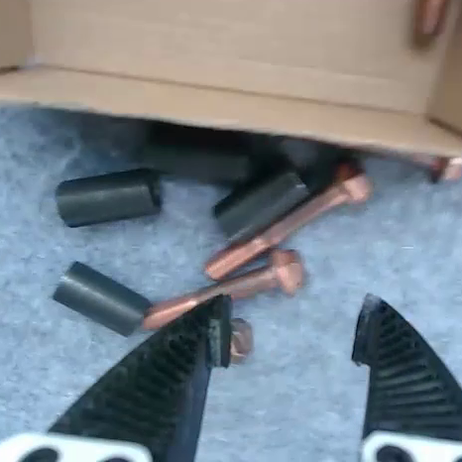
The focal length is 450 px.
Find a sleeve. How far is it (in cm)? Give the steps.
Pixel: (101, 299)
Opposite edges: (61, 278), (142, 320)
Size in the image = sqrt((142 - 61)^2 + (320 - 278)^2) = 91 px
Physical size: about 3.5 cm
Depth = focal length * physical size / size in the image = 450 * 3.5 / 91 = 17.3 cm
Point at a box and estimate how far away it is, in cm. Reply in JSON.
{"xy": [236, 105], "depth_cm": 13.4}
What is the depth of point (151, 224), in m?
0.18
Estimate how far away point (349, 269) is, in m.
0.18
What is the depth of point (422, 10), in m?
0.14
